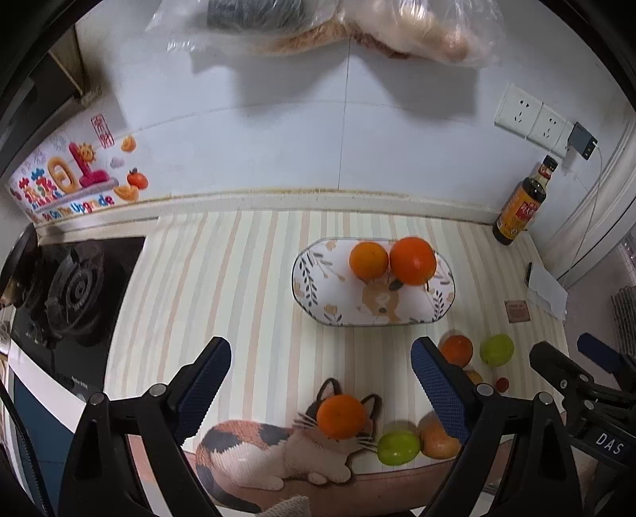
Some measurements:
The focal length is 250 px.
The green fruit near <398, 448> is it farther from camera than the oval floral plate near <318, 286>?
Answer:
no
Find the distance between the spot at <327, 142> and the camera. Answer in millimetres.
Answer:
368 millimetres
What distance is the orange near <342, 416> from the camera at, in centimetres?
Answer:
26.1 centimetres
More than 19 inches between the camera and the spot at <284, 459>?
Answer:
no
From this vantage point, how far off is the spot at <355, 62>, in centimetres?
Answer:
24.1 centimetres
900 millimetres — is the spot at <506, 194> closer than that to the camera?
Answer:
yes
